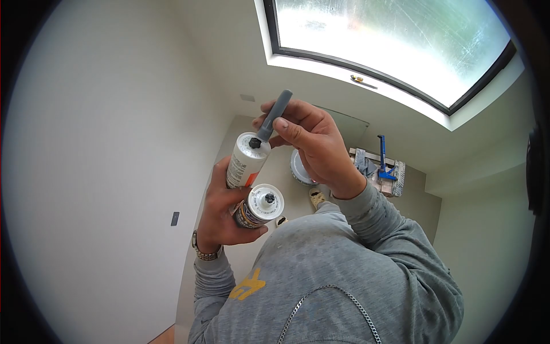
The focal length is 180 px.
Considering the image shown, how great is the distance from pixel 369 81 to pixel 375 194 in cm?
86.4

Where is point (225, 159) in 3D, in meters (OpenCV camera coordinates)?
(-0.076, -0.019, 0.277)

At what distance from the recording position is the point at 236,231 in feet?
0.83

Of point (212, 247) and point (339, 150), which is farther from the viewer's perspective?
point (212, 247)

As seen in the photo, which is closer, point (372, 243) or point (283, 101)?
point (283, 101)

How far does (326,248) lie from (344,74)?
0.95 meters

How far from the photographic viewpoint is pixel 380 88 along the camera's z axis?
80.1 centimetres

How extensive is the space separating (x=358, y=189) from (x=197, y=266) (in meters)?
0.35

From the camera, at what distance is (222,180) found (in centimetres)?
27.5

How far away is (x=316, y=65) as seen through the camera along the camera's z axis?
2.951 ft

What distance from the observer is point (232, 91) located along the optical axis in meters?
1.23

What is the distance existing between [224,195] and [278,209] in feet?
0.29

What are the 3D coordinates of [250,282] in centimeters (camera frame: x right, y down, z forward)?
(-3.8, 18.4, 24.8)

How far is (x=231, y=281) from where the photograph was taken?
1.147ft

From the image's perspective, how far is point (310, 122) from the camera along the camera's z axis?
0.22m

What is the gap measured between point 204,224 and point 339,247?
226 mm

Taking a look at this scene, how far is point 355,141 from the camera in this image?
133.2cm

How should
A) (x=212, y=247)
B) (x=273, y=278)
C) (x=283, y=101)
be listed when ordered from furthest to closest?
(x=212, y=247)
(x=273, y=278)
(x=283, y=101)

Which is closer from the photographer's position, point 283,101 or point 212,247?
point 283,101

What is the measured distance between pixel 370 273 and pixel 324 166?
0.515 feet

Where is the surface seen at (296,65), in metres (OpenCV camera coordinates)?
(0.139, -0.624, 0.911)

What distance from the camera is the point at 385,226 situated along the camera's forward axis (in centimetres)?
27.5

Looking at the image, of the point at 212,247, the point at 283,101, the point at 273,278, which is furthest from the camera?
the point at 212,247
